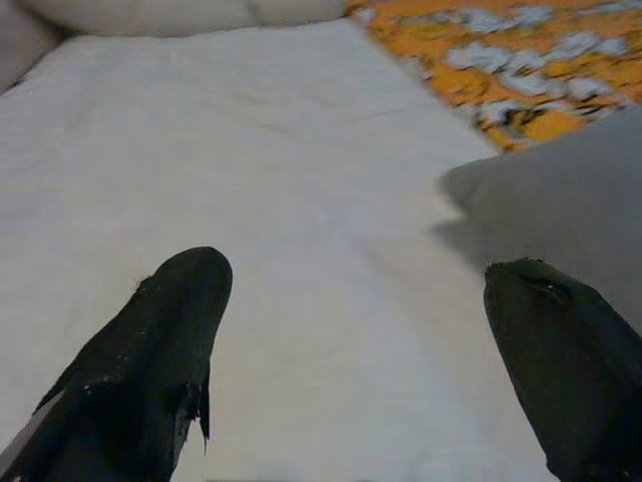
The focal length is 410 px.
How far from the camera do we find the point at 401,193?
0.467 metres

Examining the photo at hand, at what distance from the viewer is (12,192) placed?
0.473 meters

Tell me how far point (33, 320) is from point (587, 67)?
877mm

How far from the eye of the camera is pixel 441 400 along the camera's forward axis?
0.283 metres

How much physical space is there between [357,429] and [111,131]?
535 mm

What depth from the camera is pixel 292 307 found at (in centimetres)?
34.5

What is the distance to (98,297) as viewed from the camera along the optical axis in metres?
0.353

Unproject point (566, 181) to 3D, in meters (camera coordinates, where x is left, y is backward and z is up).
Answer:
(-0.171, -0.288, 0.043)

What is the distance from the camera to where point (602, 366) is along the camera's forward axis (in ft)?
0.209

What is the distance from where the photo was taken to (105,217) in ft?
1.435

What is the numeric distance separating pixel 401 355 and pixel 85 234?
33.5 cm

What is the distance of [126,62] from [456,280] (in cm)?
76.4

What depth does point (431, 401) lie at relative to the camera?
28.3 centimetres

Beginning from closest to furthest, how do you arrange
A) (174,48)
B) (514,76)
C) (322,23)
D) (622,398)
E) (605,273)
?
(622,398), (605,273), (514,76), (174,48), (322,23)

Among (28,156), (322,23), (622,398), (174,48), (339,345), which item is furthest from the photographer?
(322,23)

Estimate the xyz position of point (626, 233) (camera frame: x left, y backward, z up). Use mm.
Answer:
(-186, -251, 6)

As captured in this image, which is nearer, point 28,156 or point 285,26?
point 28,156

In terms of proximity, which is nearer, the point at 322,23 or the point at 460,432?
the point at 460,432

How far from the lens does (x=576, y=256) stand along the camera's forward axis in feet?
0.873

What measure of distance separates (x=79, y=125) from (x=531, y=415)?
686 millimetres

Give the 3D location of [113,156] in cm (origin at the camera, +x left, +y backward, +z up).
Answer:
(27.5, -53.2, 11.3)

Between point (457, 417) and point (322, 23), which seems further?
point (322, 23)

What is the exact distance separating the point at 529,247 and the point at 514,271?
8.99 inches
